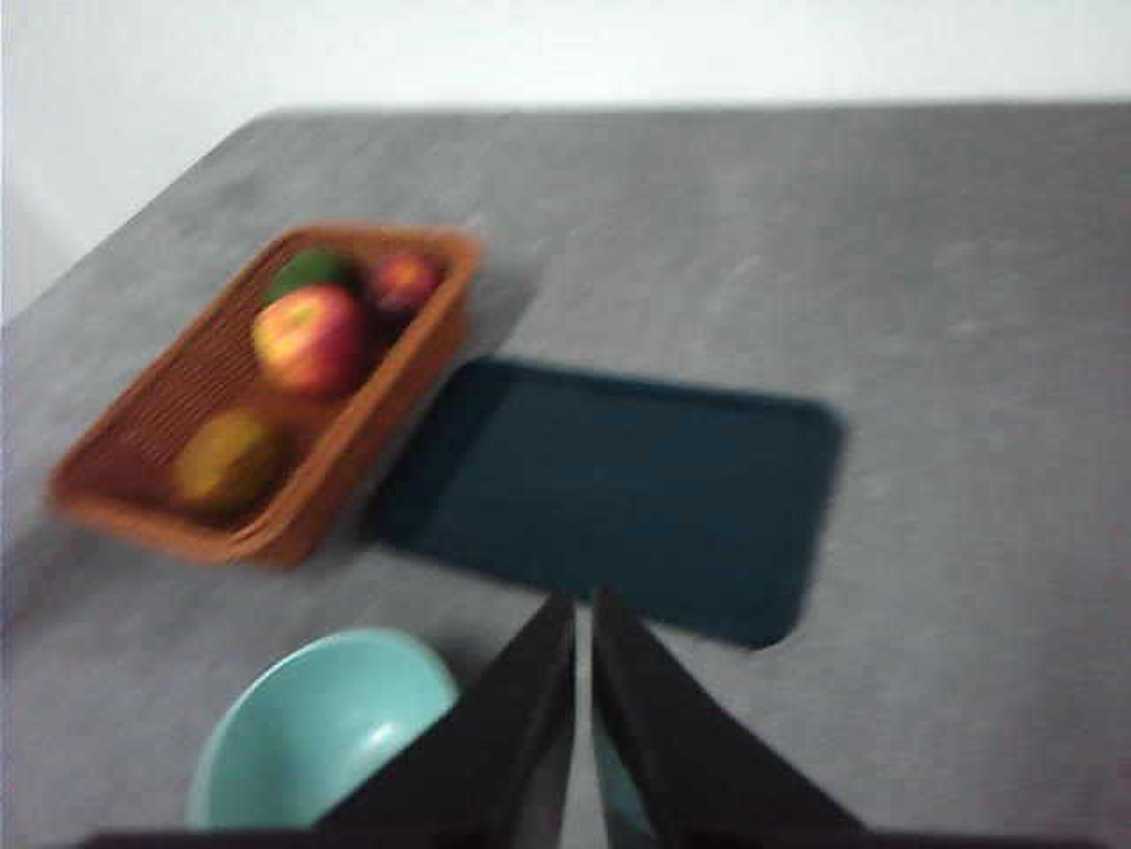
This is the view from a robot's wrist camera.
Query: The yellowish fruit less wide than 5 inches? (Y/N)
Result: Y
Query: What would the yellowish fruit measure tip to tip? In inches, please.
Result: 3.0 inches
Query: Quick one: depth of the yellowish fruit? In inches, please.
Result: 19.2 inches
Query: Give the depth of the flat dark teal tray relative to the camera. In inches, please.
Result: 18.5 inches
